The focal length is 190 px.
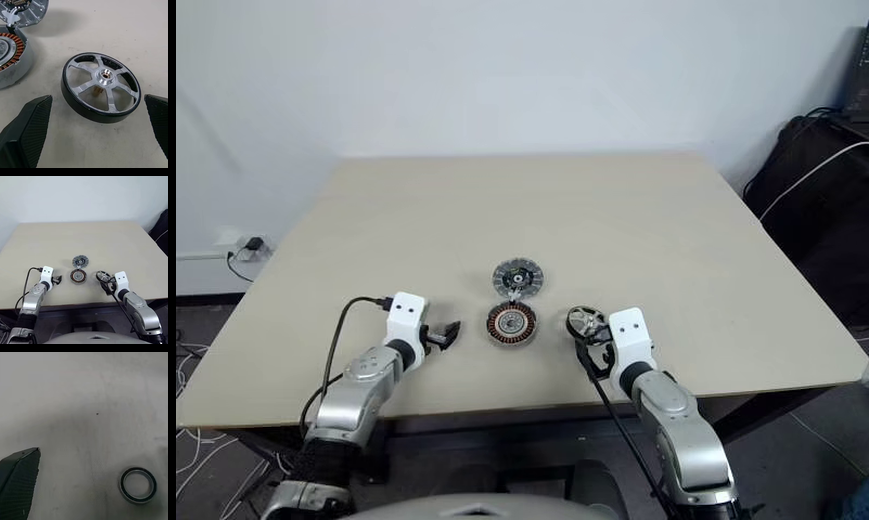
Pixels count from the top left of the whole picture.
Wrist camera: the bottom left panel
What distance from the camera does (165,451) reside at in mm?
113

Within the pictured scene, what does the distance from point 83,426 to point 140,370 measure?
70mm

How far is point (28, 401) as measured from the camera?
0.453ft

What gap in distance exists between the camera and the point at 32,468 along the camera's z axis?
0.096 meters

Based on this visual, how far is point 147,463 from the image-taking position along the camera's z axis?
4.30 inches

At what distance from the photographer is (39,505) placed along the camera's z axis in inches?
3.89

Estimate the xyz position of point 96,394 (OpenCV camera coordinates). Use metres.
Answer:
(0.009, -0.031, 0.141)

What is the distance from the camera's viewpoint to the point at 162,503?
96 millimetres

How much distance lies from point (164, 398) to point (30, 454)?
10.0 cm

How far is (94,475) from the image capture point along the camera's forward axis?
107 millimetres

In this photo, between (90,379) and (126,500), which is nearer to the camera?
(126,500)

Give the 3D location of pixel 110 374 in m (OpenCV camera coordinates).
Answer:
(0.021, -0.048, 0.152)

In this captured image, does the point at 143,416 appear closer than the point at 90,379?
Yes

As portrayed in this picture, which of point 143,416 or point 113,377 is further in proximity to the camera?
point 113,377

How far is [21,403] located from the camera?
137 mm

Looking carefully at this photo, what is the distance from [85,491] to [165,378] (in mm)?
106

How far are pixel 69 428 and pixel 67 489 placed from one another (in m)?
0.040
